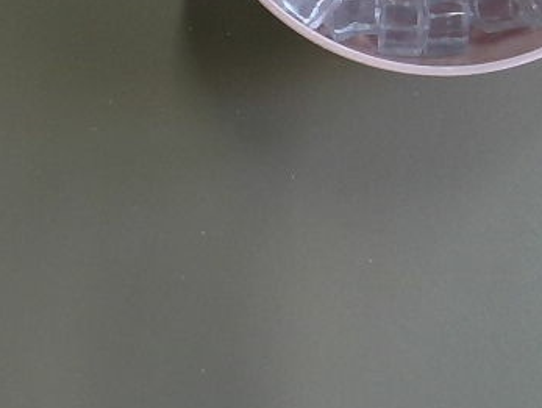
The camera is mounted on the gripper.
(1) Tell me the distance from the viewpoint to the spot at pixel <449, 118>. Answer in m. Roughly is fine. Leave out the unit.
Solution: 0.37
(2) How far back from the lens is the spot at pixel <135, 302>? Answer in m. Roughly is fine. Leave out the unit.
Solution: 0.38
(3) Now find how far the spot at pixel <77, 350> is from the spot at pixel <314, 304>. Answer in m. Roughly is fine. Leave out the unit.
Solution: 0.13
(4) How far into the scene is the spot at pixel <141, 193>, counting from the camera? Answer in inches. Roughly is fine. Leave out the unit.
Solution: 15
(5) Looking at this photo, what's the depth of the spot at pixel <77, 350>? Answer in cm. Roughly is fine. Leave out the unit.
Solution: 38
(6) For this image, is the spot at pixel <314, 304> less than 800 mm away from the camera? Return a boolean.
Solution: True
